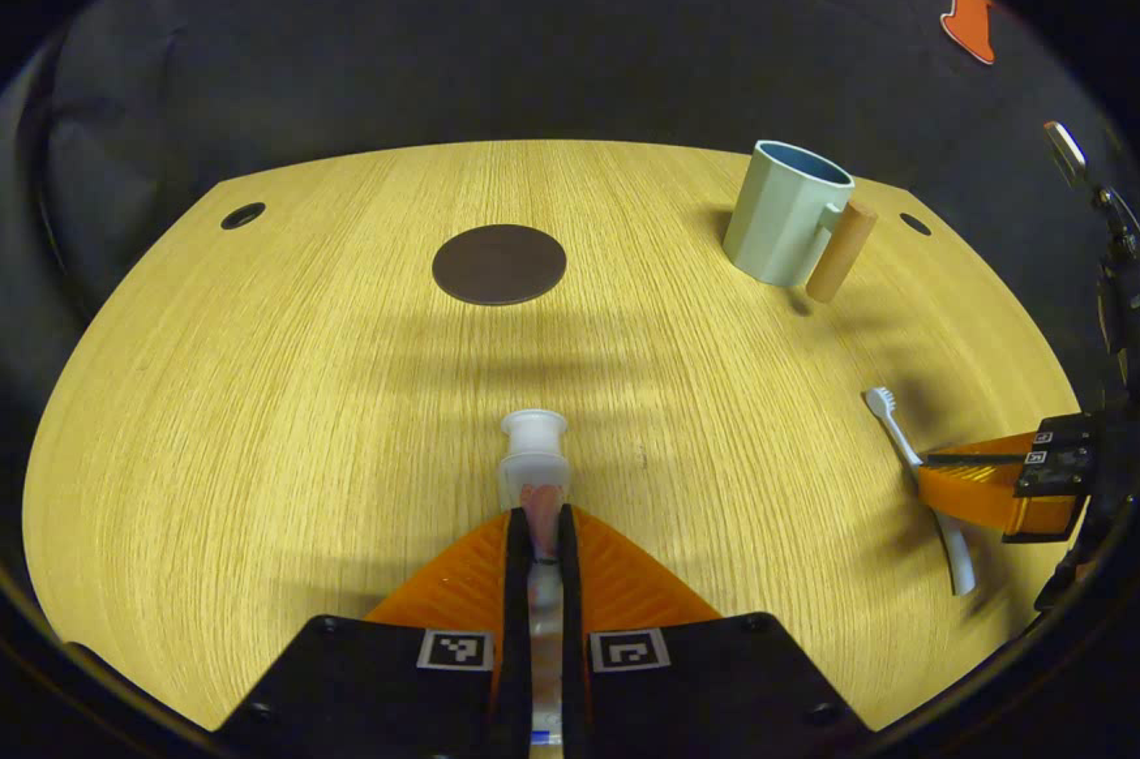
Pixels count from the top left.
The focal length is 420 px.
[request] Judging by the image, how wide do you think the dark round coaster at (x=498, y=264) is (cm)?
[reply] 10.1cm
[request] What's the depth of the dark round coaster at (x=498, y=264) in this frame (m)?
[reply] 0.303m
